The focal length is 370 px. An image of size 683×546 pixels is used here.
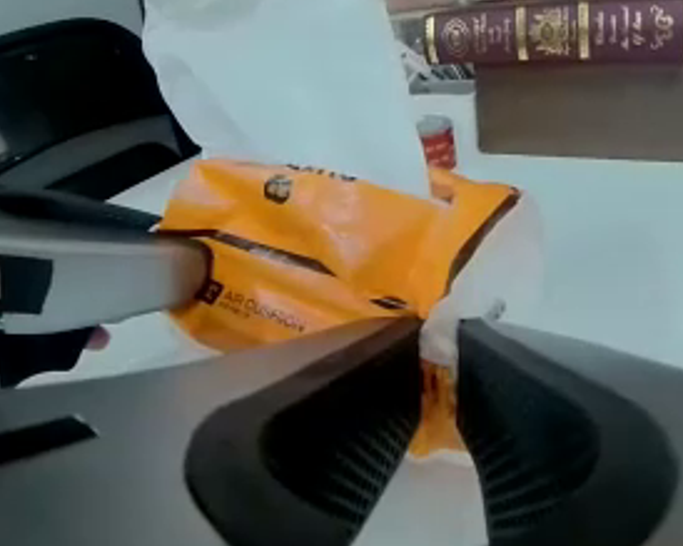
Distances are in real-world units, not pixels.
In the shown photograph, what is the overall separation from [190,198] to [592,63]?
0.27 metres

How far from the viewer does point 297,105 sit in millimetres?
137

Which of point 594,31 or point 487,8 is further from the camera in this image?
point 487,8

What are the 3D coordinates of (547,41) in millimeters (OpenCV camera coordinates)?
(144, -160, 206)

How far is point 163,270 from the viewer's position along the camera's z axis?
5.59 inches

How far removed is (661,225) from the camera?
0.20 m

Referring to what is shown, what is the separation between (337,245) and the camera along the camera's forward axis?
131 mm

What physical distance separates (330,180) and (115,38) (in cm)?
68.4

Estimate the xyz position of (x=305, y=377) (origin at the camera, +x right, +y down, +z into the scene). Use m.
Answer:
(-0.008, 0.022, 0.085)

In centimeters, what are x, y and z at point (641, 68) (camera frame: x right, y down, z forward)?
(22.2, -13.9, 19.4)

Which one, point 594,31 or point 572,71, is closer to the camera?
point 594,31

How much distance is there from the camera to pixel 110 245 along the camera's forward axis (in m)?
0.13

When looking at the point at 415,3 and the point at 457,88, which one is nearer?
the point at 457,88

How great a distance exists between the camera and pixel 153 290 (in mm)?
142

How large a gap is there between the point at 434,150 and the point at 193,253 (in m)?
0.23

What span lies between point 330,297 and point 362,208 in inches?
1.32

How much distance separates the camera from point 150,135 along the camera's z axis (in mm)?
691

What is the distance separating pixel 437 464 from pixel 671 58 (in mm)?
285

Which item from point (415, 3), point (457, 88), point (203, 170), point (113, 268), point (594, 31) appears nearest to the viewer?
point (113, 268)

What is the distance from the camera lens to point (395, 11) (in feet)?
1.33

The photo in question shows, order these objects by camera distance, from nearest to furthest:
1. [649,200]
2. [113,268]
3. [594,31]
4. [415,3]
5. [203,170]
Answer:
[113,268] → [203,170] → [594,31] → [649,200] → [415,3]

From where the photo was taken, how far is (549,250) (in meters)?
0.22

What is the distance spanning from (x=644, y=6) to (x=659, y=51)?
0.03 m
